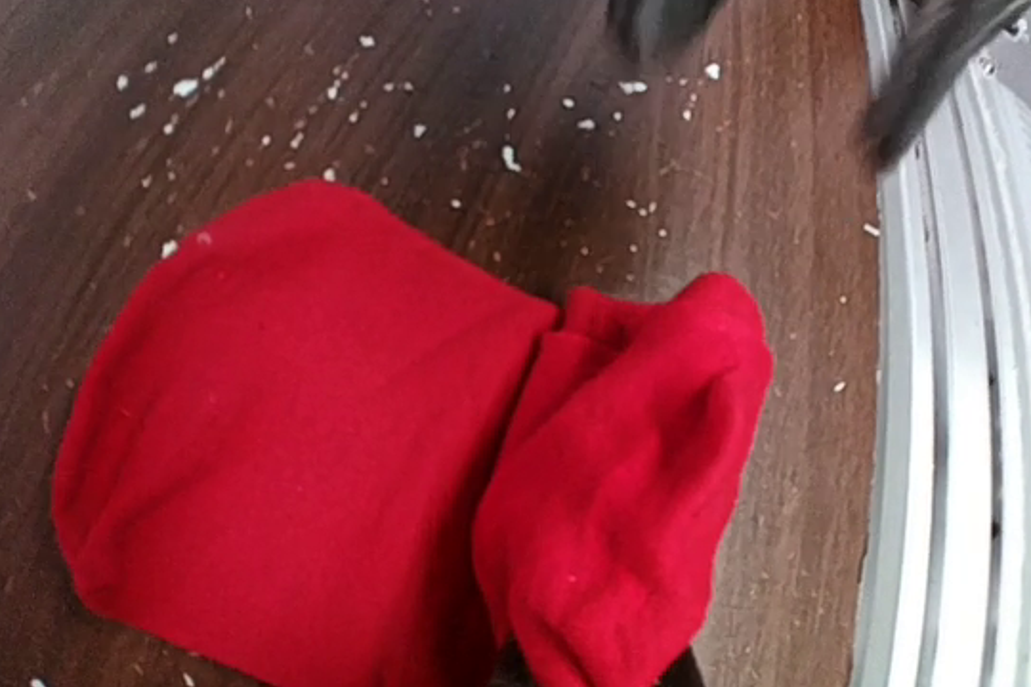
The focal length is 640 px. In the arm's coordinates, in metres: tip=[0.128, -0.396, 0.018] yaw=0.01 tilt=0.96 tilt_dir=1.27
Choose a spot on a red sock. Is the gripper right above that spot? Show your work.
Red sock: at (293, 420)
Going straight down, the gripper lands at: (594, 623)
Offset right in the image ≈ -0.050 m
Offset up in the image ≈ 0.029 m
Image right, in the arm's axes = (cos(yaw), sin(yaw)) = (cos(0.01), sin(0.01)) = (1.000, 0.010)
Image up, in the arm's axes = (-sin(yaw), cos(yaw)) = (-0.010, 1.000)
Move = offset right · image right + offset up · image up = -0.050 · (1.000, 0.010) + 0.029 · (-0.010, 1.000) = (-0.050, 0.029) m
Target = tip + move = (0.128, -0.396) + (-0.050, 0.029) = (0.078, -0.367) m
Distance to move = √((-0.050)² + 0.029²) = 0.058 m
Lined up (within 0.02 m)? 0.058 ≥ 0.02, so no
